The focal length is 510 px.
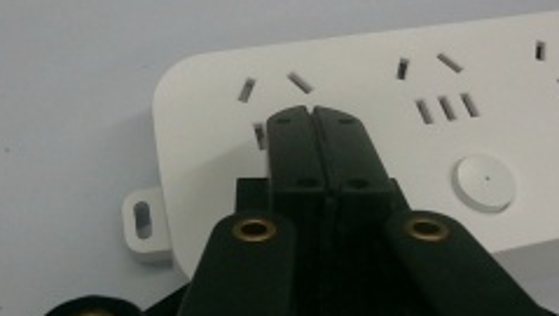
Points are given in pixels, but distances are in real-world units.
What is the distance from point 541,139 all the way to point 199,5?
0.405 ft

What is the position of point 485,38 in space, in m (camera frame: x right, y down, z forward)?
(0.058, -0.034, 0.145)

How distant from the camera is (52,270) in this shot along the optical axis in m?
0.132

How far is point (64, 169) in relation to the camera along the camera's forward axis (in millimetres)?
148

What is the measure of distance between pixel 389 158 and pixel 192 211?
4.8 centimetres

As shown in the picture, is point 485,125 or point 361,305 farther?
point 485,125

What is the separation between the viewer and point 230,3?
0.189 metres

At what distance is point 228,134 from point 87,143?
5.6cm

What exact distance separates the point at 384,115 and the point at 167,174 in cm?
5.5

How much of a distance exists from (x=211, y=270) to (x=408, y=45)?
98 millimetres

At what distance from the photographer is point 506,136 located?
0.418 ft

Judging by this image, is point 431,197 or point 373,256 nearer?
point 373,256

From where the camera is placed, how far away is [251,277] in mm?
67

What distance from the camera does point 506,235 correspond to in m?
0.113

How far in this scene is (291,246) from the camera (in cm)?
7.2

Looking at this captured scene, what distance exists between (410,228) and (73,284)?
9.3cm

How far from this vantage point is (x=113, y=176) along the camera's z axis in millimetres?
148

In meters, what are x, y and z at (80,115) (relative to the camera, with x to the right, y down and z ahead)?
(-0.062, -0.013, 0.158)

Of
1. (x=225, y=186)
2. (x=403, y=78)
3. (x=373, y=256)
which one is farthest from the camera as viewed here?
(x=403, y=78)

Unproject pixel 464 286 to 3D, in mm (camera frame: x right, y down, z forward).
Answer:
(24, 17, 65)

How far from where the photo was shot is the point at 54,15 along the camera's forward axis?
0.593 feet

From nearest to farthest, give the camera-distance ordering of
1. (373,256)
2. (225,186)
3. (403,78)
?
(373,256)
(225,186)
(403,78)
